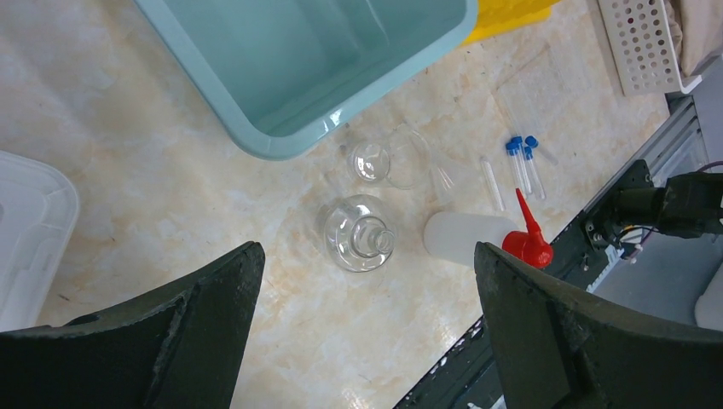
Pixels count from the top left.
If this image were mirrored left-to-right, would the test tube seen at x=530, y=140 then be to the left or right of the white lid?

Left

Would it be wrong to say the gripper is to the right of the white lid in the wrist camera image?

No

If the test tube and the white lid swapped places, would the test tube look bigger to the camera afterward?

Yes

